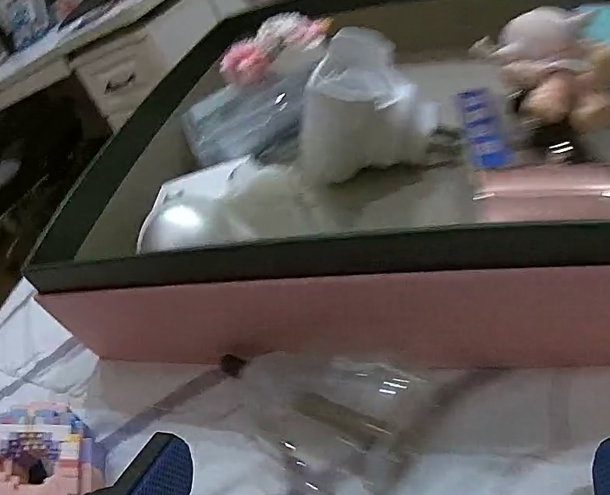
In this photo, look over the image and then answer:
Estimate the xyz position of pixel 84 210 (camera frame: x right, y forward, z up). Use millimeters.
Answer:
(-99, 199, 18)

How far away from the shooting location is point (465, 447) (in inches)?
4.73

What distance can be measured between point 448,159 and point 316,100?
6.4 centimetres

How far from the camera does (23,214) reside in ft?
5.707

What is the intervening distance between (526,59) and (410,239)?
13.2 centimetres

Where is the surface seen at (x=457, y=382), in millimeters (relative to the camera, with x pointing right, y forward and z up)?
(45, 134, -40)

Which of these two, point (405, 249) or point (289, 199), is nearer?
point (405, 249)

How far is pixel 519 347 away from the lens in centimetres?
12.1

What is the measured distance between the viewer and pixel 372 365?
144 millimetres

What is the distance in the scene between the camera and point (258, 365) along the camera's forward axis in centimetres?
14.7

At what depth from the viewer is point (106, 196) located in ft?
0.695

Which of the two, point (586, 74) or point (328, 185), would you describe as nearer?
point (586, 74)

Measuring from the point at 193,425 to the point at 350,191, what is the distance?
0.379ft

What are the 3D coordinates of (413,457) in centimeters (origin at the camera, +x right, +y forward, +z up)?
(2.9, 12.4, -5.9)

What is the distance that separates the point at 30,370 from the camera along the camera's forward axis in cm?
21.4

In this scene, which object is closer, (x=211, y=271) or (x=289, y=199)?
(x=211, y=271)

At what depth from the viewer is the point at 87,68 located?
3.563 ft

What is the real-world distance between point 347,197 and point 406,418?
103mm

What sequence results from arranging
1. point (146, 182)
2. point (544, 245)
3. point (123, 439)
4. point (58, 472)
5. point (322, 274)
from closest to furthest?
point (544, 245), point (322, 274), point (58, 472), point (123, 439), point (146, 182)

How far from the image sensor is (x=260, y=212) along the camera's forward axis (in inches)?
5.88

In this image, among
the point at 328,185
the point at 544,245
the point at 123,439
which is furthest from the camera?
the point at 328,185

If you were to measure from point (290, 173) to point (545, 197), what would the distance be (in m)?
0.078

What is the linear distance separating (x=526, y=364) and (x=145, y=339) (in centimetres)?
13.2
